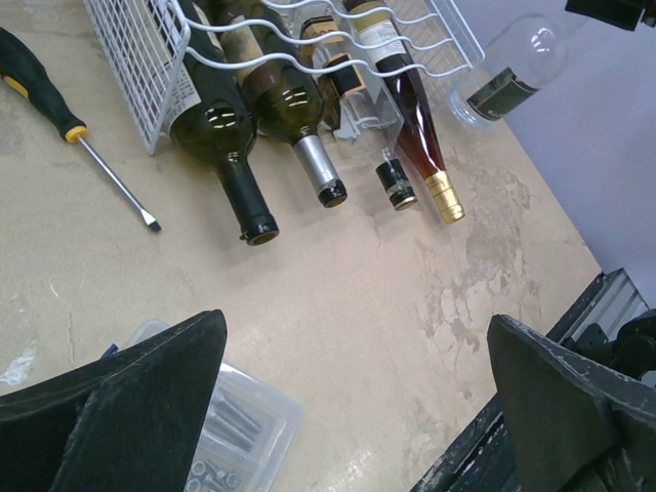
Which way, and how far, should the hand shift sideways to be centered on the dark bottle near column 213, row 132?
A. 131 millimetres to the left B. 131 millimetres to the right
=> A. 131 millimetres to the left
So is the rack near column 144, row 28 left of the fingers, or right of them?
A. right B. left
=> B. left
fingertips to the dark bottle near column 213, row 132, forward component along the tool axis only?
A. 238 millimetres B. 373 millimetres C. 582 millimetres
=> A. 238 millimetres
Find the depth of the rack.
A. 355 millimetres B. 212 millimetres C. 75 millimetres D. 126 millimetres
=> A. 355 millimetres
